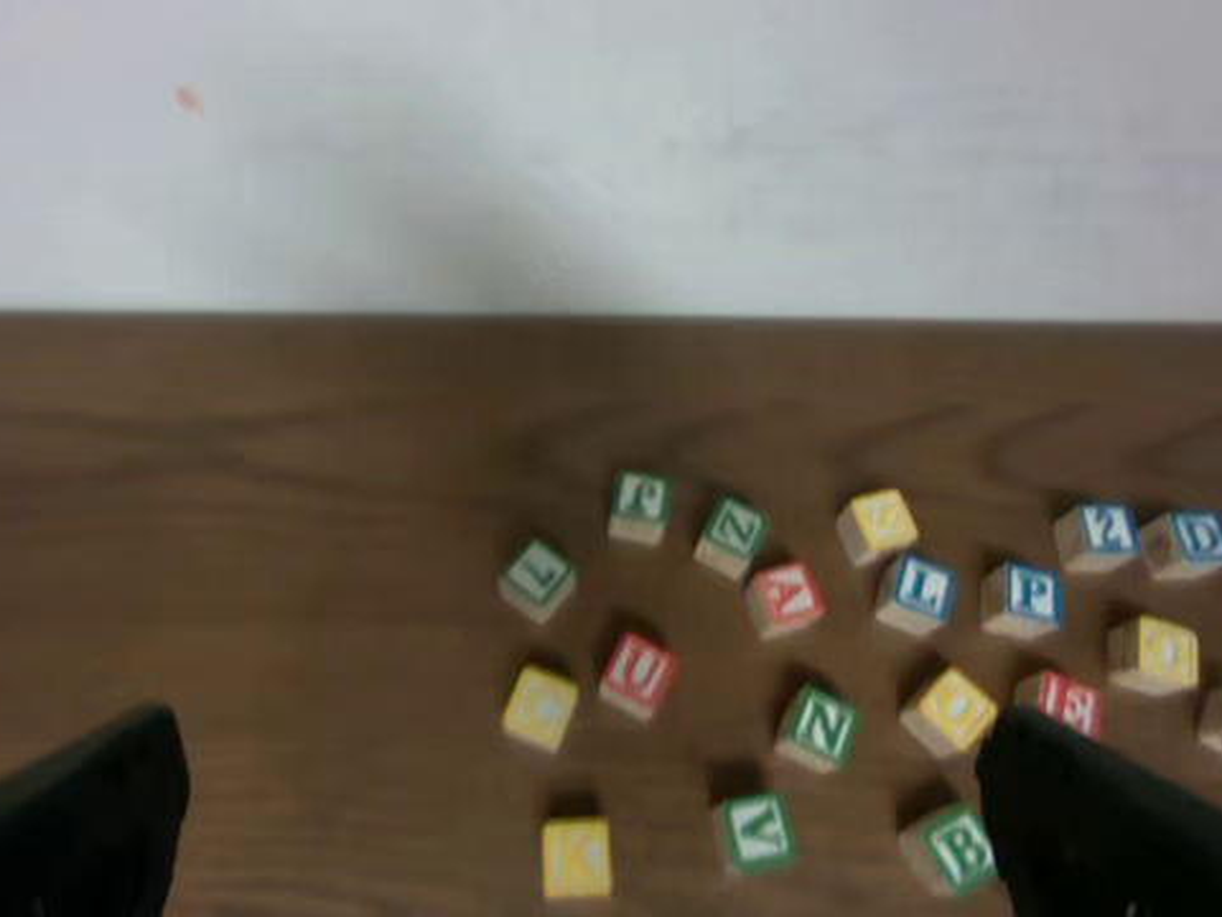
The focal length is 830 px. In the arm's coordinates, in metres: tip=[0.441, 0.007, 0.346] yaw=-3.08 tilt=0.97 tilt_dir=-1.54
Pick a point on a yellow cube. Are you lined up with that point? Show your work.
Yellow cube: at (579, 874)
Going straight down, the gripper lands at: (540, 878)
Gap right in the picture ≈ 0.017 m
Gap up in the picture ≈ 0.000 m
Picture right, in the arm's axes = (cos(yaw), sin(yaw)) = (cos(-3.08), sin(-3.08)) = (-0.998, -0.062)
Picture up, in the arm's axes = (-sin(yaw), cos(yaw)) = (0.062, -0.998)
Move = gap right * picture right + gap up * picture up = 0.017 * (-0.998, -0.062) + 0.000 * (0.062, -0.998) = (-0.017, -0.001) m
New position = tip + move = (0.441, 0.007) + (-0.017, -0.001) = (0.424, 0.006) m
Distance to move = sqrt((-0.017)^2 + (-0.001)^2) = 0.017 m
Lined up (within 0.02 m)? 0.017 < 0.02, so yes
